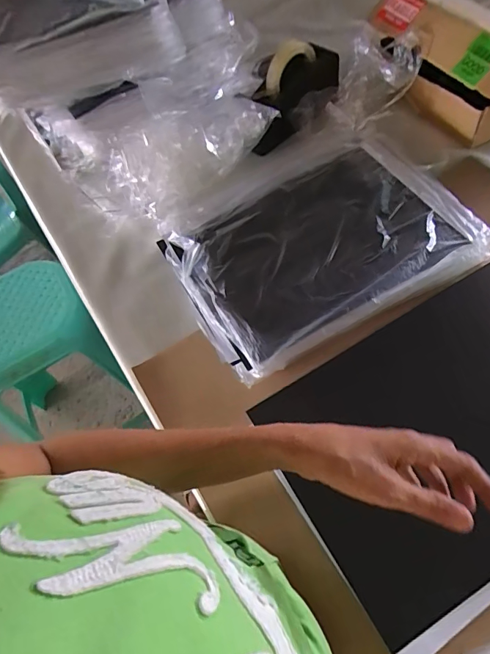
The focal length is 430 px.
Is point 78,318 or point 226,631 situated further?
point 78,318

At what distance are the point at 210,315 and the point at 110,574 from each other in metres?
0.401

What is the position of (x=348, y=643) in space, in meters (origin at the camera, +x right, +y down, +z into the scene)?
(0.098, 0.299, 0.413)

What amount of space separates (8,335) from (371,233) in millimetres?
871

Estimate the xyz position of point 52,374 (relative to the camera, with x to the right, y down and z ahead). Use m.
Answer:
(-0.742, 0.183, 1.672)

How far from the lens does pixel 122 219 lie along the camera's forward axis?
2.323 feet

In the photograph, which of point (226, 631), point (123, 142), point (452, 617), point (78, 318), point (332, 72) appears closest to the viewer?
point (226, 631)

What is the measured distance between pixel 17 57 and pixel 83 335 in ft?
1.887

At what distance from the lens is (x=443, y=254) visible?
0.557m

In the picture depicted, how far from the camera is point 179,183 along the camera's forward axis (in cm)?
68.4

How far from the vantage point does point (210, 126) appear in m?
0.666

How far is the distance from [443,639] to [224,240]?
507 mm

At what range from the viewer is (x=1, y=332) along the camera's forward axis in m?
1.039

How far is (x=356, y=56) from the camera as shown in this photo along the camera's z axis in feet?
2.304

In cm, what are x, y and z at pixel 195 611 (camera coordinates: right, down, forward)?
(-2.4, 13.8, 21.2)

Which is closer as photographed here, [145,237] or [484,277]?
[484,277]

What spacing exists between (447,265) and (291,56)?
17.68 inches

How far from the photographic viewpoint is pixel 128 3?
0.598 m

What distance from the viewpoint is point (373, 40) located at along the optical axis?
2.331 ft

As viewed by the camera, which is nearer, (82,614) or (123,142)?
(82,614)

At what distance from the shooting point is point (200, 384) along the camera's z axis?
557mm

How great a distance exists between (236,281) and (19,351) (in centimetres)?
68.2

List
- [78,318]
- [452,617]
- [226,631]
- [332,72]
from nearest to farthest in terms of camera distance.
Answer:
[226,631] < [452,617] < [332,72] < [78,318]
